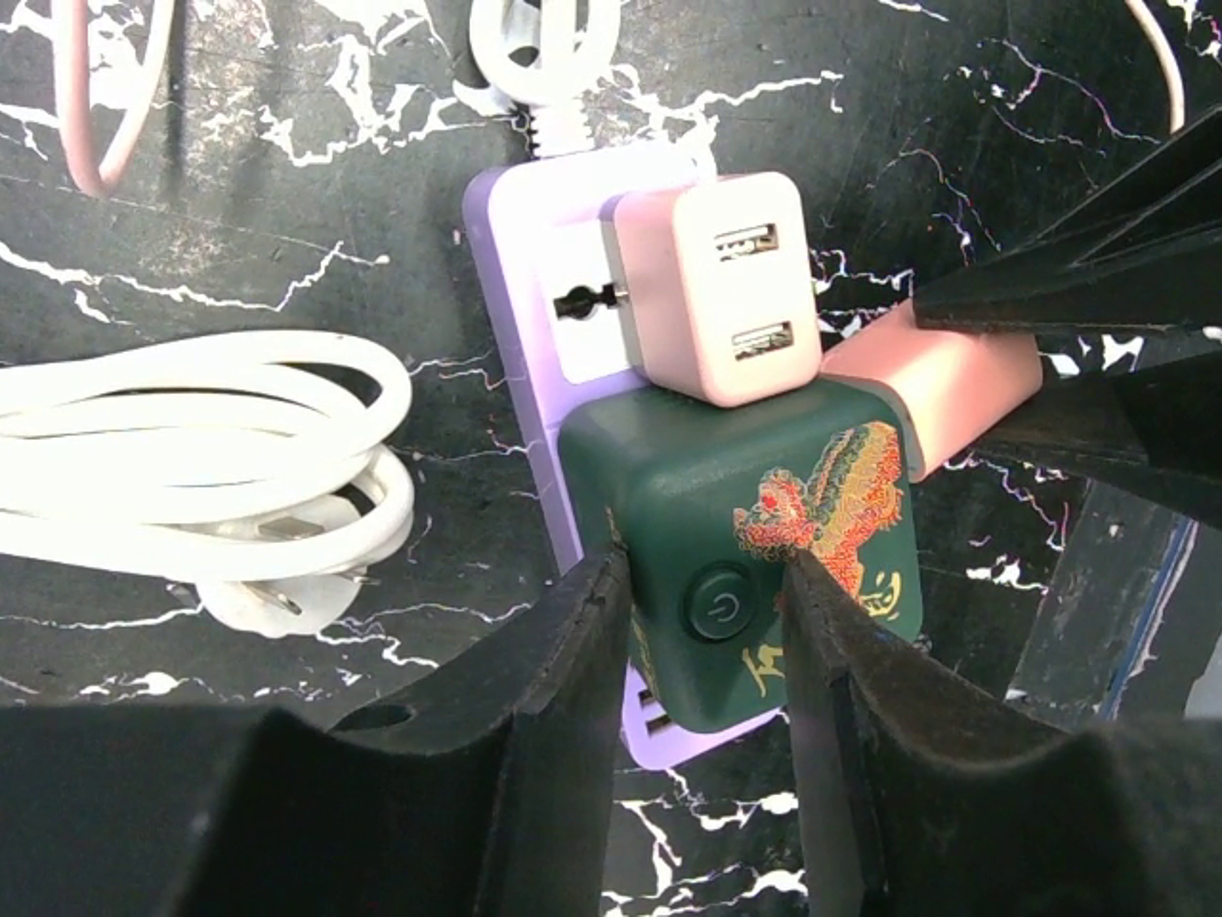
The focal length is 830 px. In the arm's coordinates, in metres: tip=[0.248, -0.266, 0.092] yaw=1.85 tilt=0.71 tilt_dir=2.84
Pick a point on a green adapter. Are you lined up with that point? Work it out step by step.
Green adapter: pixel (720, 488)
Where the gripper would land if lowered vertically: (701, 564)
Offset right in the image ≈ 0.001 m
Offset up in the image ≈ 0.016 m
Image right, in the arm's axes = (cos(yaw), sin(yaw)) = (cos(1.85), sin(1.85)) = (-0.276, 0.961)
Image up, in the arm's axes = (-sin(yaw), cos(yaw)) = (-0.961, -0.276)
Move = offset right × image right + offset up × image up = 0.001 × (-0.276, 0.961) + 0.016 × (-0.961, -0.276) = (-0.016, -0.003) m
Goal = tip + move = (0.248, -0.266) + (-0.016, -0.003) = (0.232, -0.269) m
Length of the move = √((-0.016)² + (-0.003)²) = 0.016 m
Lined up (within 0.02 m)? 0.016 < 0.02, so yes
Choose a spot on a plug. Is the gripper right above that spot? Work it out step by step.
Plug: pixel (715, 281)
Where the gripper would land if lowered vertically: (701, 564)
Offset right in the image ≈ 0.006 m
Offset up in the image ≈ 0.049 m
Image right, in the arm's axes = (cos(yaw), sin(yaw)) = (cos(1.85), sin(1.85)) = (-0.276, 0.961)
Image up, in the arm's axes = (-sin(yaw), cos(yaw)) = (-0.961, -0.276)
Move = offset right × image right + offset up × image up = 0.006 × (-0.276, 0.961) + 0.049 × (-0.961, -0.276) = (-0.049, -0.008) m
Goal = tip + move = (0.248, -0.266) + (-0.049, -0.008) = (0.199, -0.274) m
Length of the move = √((-0.049)² + (-0.008)²) = 0.050 m
Lined up (within 0.02 m)? 0.050 ≥ 0.02, so no
